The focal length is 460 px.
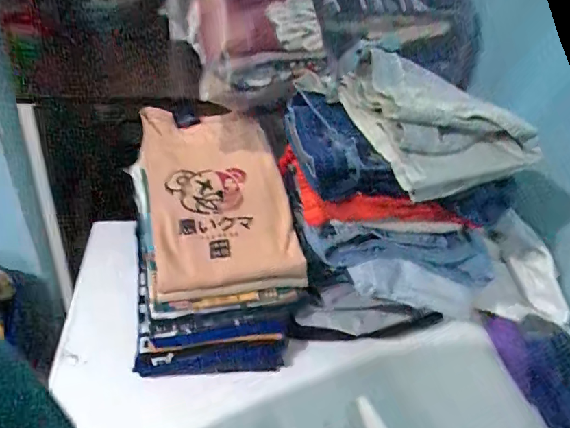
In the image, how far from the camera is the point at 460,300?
61.3cm

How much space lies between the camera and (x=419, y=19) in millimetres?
742

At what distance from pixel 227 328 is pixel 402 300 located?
0.23m

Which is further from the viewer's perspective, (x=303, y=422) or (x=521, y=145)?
(x=303, y=422)

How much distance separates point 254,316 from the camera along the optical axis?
591mm

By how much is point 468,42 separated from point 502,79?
3.53 inches

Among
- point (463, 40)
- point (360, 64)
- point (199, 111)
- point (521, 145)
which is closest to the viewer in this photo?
point (521, 145)

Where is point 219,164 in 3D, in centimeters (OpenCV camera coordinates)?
(-9.6, -7.3, 66.8)

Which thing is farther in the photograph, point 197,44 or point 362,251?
point 197,44

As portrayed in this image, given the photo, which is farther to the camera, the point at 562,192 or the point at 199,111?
the point at 562,192

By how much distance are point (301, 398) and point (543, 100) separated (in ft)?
2.10

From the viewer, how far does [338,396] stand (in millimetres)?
604

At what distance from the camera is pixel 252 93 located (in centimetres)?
71.9

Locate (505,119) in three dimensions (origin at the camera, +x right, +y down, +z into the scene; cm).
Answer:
(23.9, -10.3, 49.6)

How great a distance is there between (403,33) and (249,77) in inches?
10.40

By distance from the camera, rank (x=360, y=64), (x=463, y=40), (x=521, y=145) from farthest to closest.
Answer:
(x=463, y=40) → (x=360, y=64) → (x=521, y=145)

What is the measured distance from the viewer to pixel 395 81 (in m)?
0.56

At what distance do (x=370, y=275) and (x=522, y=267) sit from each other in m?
0.29

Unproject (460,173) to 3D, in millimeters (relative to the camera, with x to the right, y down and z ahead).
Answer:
(192, -44, 502)

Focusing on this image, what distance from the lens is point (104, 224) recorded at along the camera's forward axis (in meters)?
0.85

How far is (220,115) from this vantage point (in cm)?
73.3

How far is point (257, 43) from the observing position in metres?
0.75

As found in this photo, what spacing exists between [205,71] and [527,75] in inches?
21.77
